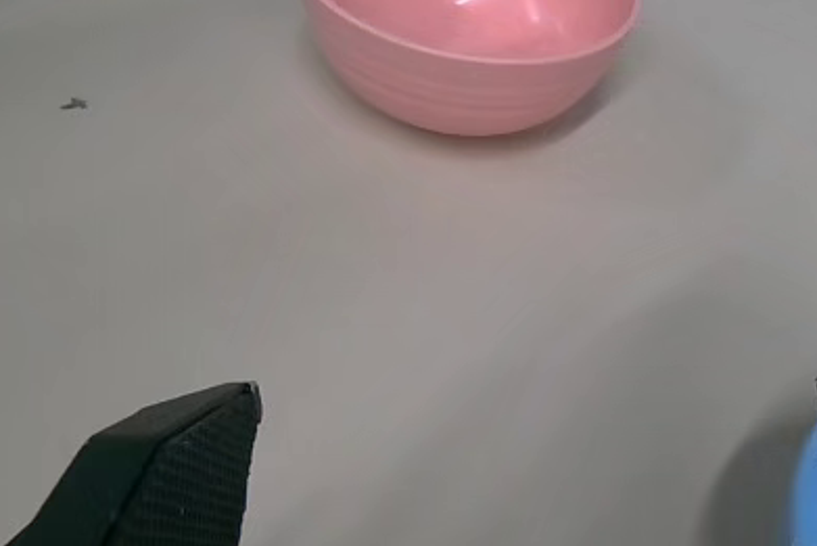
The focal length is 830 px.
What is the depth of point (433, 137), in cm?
33.0
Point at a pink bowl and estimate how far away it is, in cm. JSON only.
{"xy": [464, 5], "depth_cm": 36.0}
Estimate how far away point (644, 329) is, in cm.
28.5
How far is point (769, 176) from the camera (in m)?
0.355
